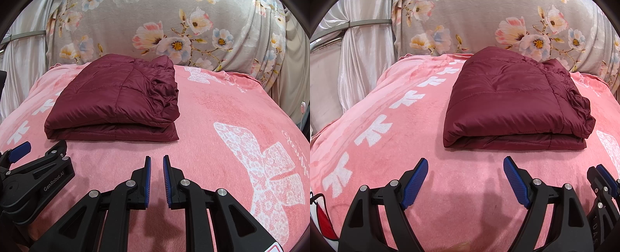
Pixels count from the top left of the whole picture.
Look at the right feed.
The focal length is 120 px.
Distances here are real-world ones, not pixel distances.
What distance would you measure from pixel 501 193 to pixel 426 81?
45.8cm

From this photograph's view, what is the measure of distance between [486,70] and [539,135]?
0.136m

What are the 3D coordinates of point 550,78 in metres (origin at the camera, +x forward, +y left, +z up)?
(0.157, -0.149, 0.082)

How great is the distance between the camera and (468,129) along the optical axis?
134mm

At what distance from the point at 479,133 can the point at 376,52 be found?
751 millimetres

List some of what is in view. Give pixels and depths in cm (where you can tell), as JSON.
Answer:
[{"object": "pink blanket", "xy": [403, 135], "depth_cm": 20.0}, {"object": "maroon quilted jacket", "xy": [511, 100], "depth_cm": 13.2}, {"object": "white satin curtain", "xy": [360, 62]}]

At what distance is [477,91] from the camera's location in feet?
0.512

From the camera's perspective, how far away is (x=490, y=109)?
0.431 feet

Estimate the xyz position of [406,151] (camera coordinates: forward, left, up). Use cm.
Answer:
(17.1, 9.3, -4.1)

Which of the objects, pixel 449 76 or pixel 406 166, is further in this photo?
pixel 449 76

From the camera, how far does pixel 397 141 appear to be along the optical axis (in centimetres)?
18.9

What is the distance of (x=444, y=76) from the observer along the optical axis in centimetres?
47.4

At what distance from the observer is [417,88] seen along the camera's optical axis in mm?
393

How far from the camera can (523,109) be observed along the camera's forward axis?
12.2 cm

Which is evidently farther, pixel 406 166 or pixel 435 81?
pixel 435 81

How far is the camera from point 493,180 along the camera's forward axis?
4.96 inches

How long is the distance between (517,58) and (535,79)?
126 mm

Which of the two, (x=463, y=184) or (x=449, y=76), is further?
(x=449, y=76)
